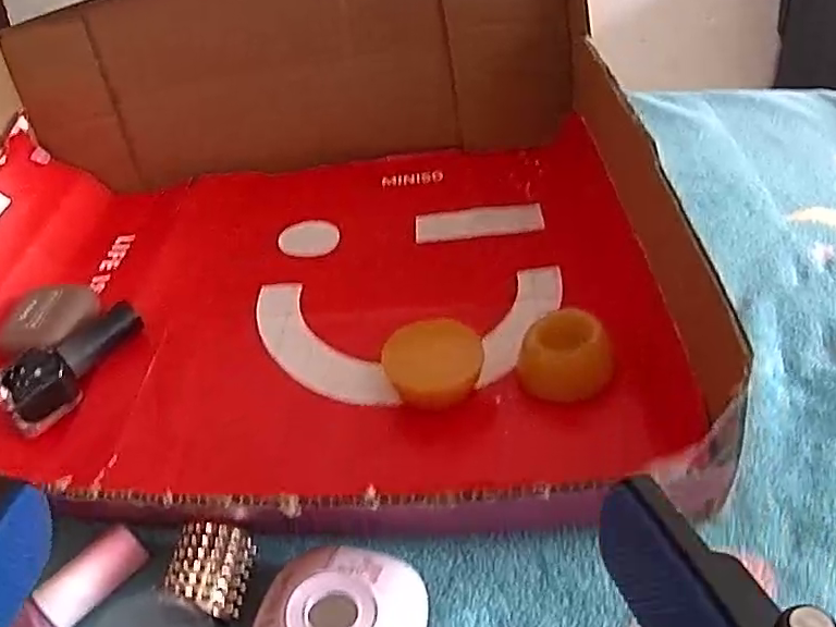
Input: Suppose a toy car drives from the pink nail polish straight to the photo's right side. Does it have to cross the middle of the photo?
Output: yes
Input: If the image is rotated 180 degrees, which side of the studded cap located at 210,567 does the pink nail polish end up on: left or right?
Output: right
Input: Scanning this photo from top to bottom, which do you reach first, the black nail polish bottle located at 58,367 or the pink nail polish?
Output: the black nail polish bottle
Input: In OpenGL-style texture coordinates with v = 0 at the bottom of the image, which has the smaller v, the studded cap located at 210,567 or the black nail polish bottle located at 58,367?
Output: the studded cap
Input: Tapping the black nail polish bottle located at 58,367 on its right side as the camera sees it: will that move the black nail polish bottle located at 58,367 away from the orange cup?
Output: yes
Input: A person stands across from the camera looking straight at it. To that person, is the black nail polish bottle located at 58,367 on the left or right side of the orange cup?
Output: right
